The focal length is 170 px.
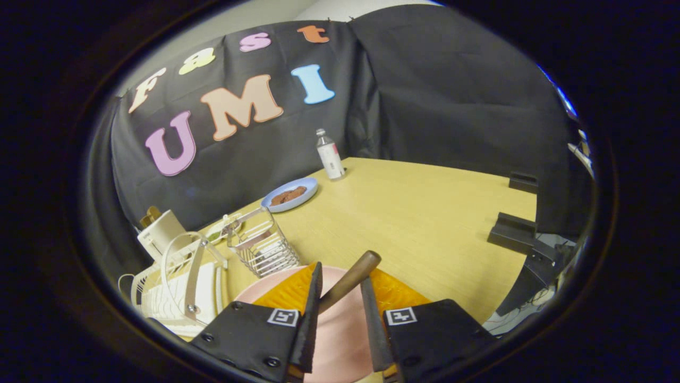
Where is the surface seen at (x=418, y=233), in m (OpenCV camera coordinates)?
(0.128, 0.069, 0.273)

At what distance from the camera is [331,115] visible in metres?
0.89

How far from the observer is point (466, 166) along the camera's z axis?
77.0cm

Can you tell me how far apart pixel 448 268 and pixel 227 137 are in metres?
0.96

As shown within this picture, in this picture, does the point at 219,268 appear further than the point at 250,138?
No

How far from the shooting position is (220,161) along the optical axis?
0.67 meters

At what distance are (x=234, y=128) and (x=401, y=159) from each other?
1.05m

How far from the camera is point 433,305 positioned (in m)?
0.06

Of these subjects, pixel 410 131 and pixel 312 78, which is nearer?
pixel 312 78

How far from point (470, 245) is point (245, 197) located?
2.985ft

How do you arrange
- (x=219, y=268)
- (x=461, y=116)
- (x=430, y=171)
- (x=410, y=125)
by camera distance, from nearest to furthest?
(x=219, y=268)
(x=430, y=171)
(x=461, y=116)
(x=410, y=125)

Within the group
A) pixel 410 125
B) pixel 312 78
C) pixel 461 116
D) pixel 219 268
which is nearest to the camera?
pixel 219 268

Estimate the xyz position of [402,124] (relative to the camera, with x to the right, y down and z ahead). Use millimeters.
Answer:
(375, -543, 977)

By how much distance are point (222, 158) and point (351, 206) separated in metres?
0.70

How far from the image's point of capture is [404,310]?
2.53 inches

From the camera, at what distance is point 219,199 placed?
0.71 m

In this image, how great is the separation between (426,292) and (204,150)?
969mm

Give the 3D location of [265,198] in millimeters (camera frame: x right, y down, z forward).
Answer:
(-289, 0, 596)

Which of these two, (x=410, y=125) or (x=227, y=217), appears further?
(x=410, y=125)

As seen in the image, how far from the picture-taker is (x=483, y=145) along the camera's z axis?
618mm

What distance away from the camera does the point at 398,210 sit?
1.173ft

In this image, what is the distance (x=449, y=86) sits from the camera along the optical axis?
58.8cm

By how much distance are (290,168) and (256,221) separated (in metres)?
0.46
